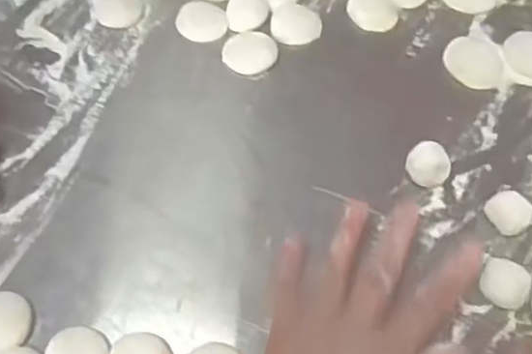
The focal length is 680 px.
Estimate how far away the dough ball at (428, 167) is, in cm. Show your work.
Edges: (428, 140), (428, 189)
Physical size ≈ 3.2 cm
Apparent size = 189 − 140 = 49 px
Depth = focal length × physical size ÷ apparent size = 680 × 3.2 ÷ 49 = 44.4 cm
